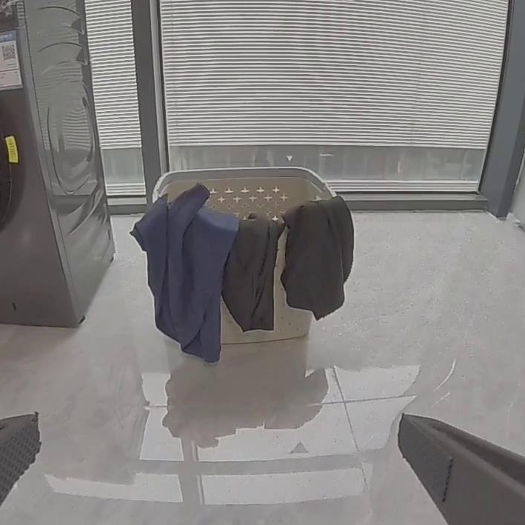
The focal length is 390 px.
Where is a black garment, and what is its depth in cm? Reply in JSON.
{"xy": [319, 228], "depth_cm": 71.4}
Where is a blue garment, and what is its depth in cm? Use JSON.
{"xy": [186, 240], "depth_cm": 69.5}
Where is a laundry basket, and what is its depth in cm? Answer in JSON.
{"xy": [240, 192], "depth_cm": 96.5}
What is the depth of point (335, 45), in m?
1.33
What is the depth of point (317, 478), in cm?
57.4
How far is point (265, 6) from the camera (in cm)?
127.1
